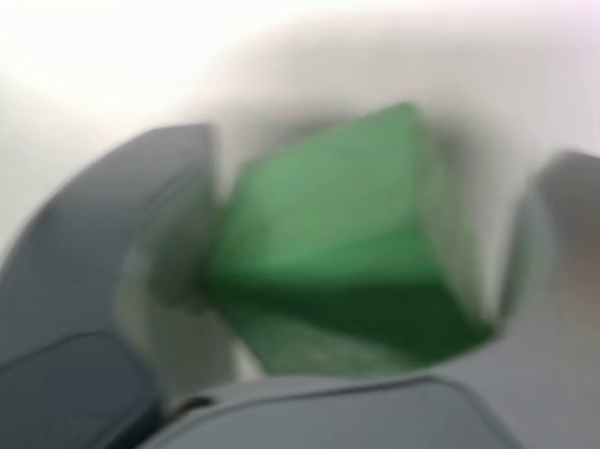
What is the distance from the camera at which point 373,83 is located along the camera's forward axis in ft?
0.691

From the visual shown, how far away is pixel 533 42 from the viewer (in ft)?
0.669

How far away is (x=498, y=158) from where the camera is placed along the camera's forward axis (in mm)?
224

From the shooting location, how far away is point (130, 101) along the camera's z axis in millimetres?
213

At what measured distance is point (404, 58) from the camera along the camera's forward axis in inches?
8.12

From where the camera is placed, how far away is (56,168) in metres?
0.226

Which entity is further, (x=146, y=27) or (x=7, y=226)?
(x=7, y=226)

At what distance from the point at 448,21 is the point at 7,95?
0.153m

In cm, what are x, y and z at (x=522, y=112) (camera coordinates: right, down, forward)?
(7.3, -3.7, 21.6)

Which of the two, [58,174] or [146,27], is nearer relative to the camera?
[146,27]

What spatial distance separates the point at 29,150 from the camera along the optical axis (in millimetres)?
222

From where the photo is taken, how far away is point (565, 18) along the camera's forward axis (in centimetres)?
20.0

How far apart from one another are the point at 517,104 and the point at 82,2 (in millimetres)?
148

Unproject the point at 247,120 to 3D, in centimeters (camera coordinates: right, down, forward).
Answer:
(-1.9, -3.6, 21.7)

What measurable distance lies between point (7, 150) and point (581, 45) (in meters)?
0.201

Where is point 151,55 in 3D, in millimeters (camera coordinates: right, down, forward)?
(-50, -57, 205)

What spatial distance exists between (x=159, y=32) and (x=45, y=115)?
54 millimetres

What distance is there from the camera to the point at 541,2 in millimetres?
198

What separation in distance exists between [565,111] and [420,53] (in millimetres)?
52

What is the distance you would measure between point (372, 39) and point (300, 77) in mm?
26
